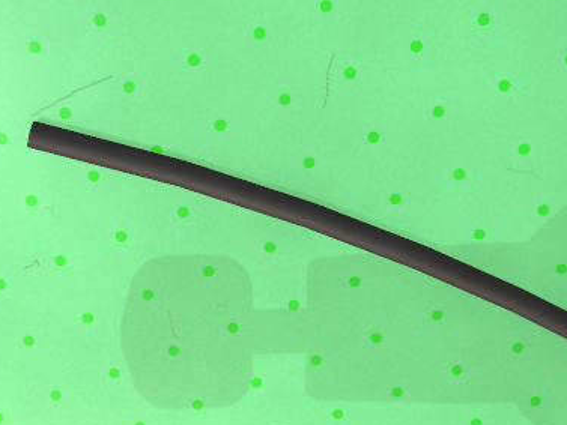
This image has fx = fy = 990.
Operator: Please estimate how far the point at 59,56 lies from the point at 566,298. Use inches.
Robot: 4.6
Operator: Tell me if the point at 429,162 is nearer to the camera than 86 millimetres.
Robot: No.
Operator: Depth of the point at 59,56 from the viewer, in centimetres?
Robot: 19.3
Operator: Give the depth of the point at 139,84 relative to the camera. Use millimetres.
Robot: 195
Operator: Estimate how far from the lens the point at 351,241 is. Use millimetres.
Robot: 202
